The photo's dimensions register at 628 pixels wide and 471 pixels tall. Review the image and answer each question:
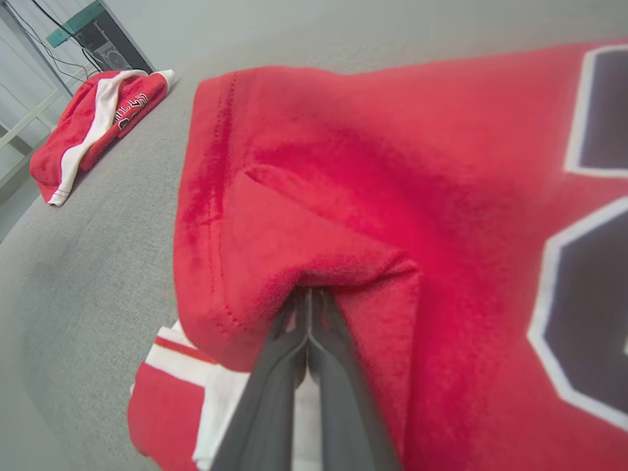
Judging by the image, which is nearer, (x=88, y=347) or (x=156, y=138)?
(x=88, y=347)

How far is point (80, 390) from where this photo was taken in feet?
0.526

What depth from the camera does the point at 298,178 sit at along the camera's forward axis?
0.119 m

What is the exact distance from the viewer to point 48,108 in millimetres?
1951

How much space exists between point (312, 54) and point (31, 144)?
239.9 cm

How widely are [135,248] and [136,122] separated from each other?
0.231 metres

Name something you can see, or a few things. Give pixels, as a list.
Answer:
- jersey [409,163]

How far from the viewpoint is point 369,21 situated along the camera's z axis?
26.7 cm

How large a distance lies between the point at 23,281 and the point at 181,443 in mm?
279

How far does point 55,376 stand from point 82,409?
0.043 metres

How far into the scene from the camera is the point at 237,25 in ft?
2.612

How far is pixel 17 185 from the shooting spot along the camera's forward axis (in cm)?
185.8

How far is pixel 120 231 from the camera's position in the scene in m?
0.228

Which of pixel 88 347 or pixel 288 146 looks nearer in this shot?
pixel 288 146

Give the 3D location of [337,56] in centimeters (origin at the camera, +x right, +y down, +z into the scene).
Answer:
(1.7, -12.8, 24.1)

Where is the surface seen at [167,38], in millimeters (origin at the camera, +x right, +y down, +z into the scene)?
(-415, -557, 932)

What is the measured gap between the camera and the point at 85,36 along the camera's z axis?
1264 mm

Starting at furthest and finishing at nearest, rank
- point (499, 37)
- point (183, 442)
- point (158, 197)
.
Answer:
point (158, 197)
point (499, 37)
point (183, 442)
